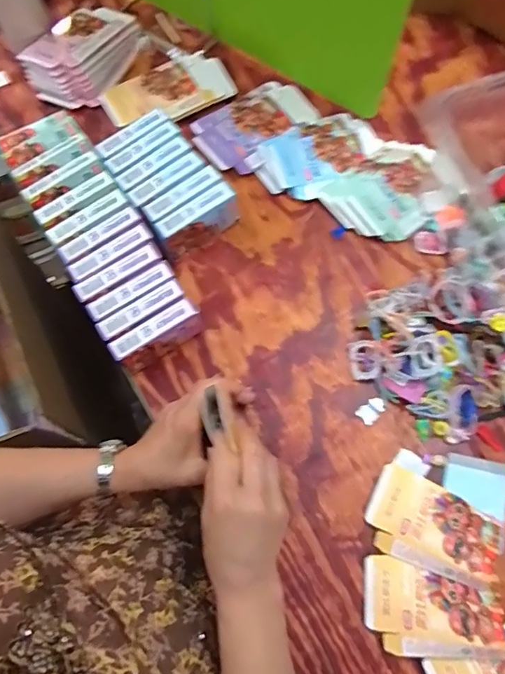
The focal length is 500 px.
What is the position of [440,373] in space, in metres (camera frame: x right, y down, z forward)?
(0.193, 0.038, 0.507)

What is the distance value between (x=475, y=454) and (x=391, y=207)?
0.978ft

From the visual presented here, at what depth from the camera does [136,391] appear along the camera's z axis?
0.552 m

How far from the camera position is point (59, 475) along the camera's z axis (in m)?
0.446

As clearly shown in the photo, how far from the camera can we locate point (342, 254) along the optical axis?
0.591 meters

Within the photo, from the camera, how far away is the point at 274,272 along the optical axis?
0.591 meters

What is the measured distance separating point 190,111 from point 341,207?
0.243 m

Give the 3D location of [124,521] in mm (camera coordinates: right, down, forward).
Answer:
(-128, 184, 493)

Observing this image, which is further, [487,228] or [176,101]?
[176,101]

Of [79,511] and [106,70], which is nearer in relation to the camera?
[79,511]

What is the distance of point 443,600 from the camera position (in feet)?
1.482

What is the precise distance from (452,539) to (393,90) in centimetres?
55.7

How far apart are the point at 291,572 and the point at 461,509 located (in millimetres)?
177

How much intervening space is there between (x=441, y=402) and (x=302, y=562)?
0.698 feet

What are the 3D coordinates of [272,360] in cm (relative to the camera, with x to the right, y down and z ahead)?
(2.3, 2.6, 55.3)

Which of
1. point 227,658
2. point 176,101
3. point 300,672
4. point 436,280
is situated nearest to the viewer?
point 227,658

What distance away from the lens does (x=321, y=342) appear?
0.564 meters

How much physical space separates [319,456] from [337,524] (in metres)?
0.069

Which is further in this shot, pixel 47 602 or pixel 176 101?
pixel 176 101

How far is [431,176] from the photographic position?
2.003 feet

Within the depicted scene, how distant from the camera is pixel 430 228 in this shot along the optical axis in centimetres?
60.2

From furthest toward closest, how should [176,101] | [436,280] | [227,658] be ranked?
[176,101] → [436,280] → [227,658]

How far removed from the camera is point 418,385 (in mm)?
523
